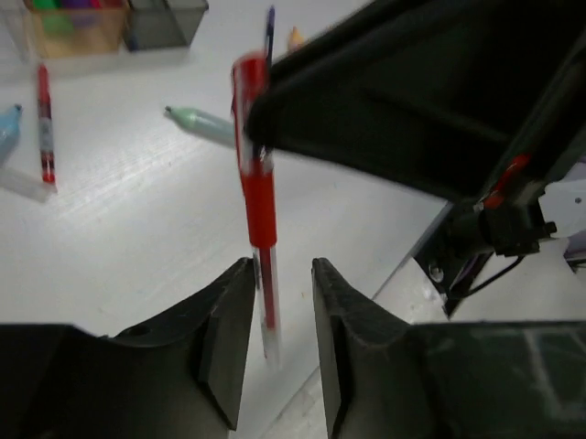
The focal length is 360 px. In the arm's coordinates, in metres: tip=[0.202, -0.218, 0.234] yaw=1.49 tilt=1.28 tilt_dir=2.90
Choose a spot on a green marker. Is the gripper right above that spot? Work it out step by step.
Green marker: at (194, 121)
Spot straight below the gripper: (177, 315)
Offset right in the image ≈ -0.006 m (measured in the arm's xy plane; from this camera angle, the point appears right of the landing spot)
Offset up in the image ≈ 0.202 m
Image right, in the arm's axes = (cos(yaw), sin(yaw)) = (cos(1.49), sin(1.49)) = (0.081, 0.997)
Image up, in the arm's axes = (-sin(yaw), cos(yaw)) = (-0.997, 0.081)
Move = offset right * image right + offset up * image up = -0.006 * (0.081, 0.997) + 0.202 * (-0.997, 0.081) = (-0.202, 0.010) m
New position = tip + move = (0.202, -0.218) + (-0.202, 0.010) = (0.000, -0.208) m
Length of the move = sqrt((-0.202)^2 + 0.010^2) = 0.202 m
Lined up (within 0.02 m)? 0.202 >= 0.02, so no
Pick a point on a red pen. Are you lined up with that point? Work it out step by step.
Red pen: at (46, 123)
Spot straight below the gripper: (177, 315)
Offset right in the image ≈ -0.133 m
Offset up in the image ≈ 0.158 m
Image right, in the arm's axes = (cos(yaw), sin(yaw)) = (cos(1.49), sin(1.49)) = (0.081, 0.997)
Image up, in the arm's axes = (-sin(yaw), cos(yaw)) = (-0.997, 0.081)
Move = offset right * image right + offset up * image up = -0.133 * (0.081, 0.997) + 0.158 * (-0.997, 0.081) = (-0.168, -0.120) m
New position = tip + move = (0.202, -0.218) + (-0.168, -0.120) = (0.034, -0.338) m
Length of the move = sqrt((-0.168)^2 + (-0.120)^2) = 0.206 m
Lined up (within 0.02 m)? 0.206 >= 0.02, so no
